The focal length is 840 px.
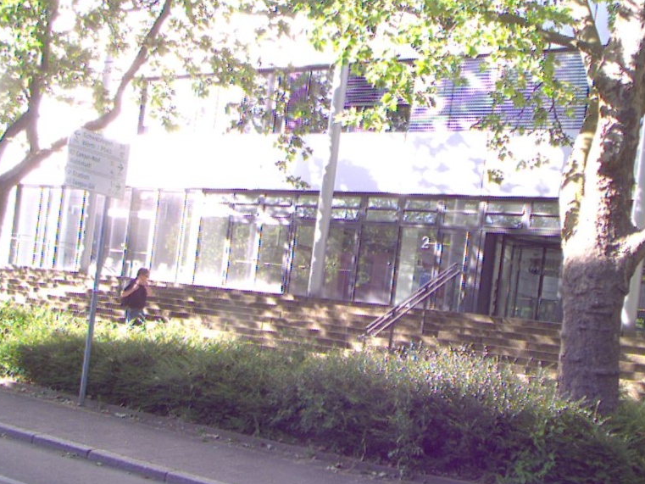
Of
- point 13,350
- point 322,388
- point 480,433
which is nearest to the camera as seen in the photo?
point 480,433

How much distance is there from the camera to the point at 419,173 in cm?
2374

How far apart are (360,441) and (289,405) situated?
103cm

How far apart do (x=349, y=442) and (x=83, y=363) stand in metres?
4.70

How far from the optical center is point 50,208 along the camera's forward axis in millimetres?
31833

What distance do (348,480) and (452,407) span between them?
130cm

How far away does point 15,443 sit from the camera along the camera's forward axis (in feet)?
29.1

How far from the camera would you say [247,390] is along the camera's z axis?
10.4 m

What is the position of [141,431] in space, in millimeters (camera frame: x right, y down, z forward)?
(-2206, 2214, 10027)

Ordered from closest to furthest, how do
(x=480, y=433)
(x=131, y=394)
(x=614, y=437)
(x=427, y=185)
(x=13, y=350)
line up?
(x=614, y=437) → (x=480, y=433) → (x=131, y=394) → (x=13, y=350) → (x=427, y=185)

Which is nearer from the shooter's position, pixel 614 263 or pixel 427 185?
pixel 614 263

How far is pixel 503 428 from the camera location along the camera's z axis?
8249mm

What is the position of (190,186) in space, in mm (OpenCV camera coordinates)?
(-4402, -1760, 28313)

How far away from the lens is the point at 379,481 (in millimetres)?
8451

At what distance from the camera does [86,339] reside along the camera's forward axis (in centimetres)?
1246

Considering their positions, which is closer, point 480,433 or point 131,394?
point 480,433

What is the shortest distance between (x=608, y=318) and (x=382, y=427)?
2.63 metres

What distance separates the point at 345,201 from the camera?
30.7m

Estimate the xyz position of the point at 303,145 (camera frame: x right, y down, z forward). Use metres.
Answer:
(-0.30, -1.40, 13.08)

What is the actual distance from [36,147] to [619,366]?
11363 millimetres

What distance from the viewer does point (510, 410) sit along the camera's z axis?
8325mm

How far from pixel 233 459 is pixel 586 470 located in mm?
3665

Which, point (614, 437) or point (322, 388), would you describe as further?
point (322, 388)
